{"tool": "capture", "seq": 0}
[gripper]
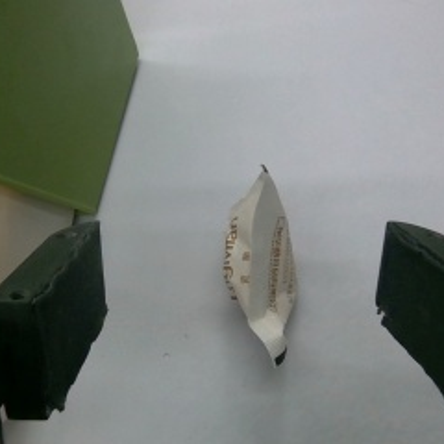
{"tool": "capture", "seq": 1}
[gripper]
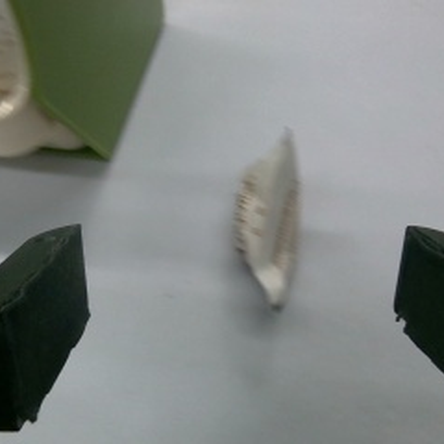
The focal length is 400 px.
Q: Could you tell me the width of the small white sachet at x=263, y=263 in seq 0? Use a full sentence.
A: The width across the small white sachet at x=263, y=263 in seq 0 works out to 27 mm.
